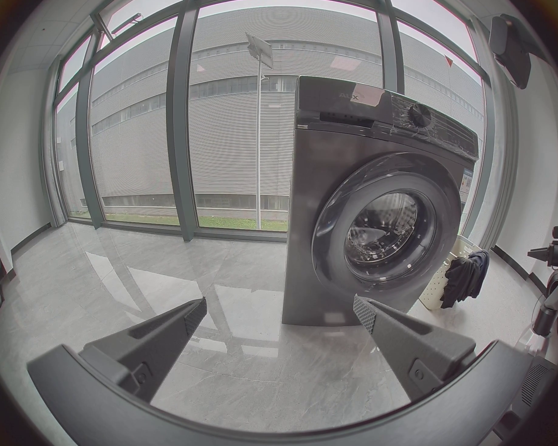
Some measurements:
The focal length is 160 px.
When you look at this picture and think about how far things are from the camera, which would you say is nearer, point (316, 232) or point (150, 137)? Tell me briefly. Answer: I'd say point (316, 232).
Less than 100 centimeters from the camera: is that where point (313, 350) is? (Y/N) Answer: Y
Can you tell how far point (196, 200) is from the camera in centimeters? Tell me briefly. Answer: Close to 119.4 centimeters.
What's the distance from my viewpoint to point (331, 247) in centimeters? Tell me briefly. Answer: Approximately 38.6 centimeters.
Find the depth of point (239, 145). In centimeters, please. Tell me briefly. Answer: Approximately 100.1 centimeters.
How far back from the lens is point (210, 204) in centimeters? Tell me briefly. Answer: Its depth is about 120.4 centimeters.
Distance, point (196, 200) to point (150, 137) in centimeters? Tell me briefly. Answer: Somewhere around 66.7 centimeters.
